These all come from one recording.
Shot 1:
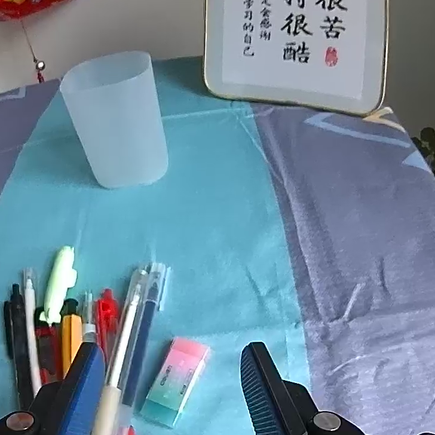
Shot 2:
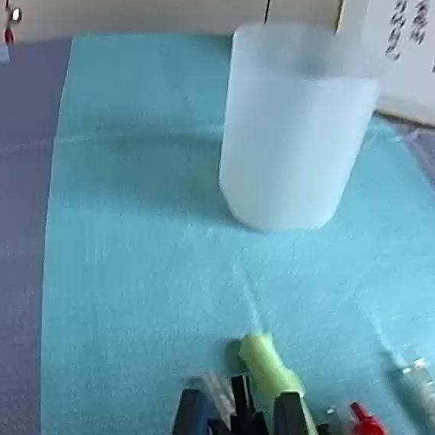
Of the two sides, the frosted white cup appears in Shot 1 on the left.
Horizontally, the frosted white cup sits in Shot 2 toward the right.
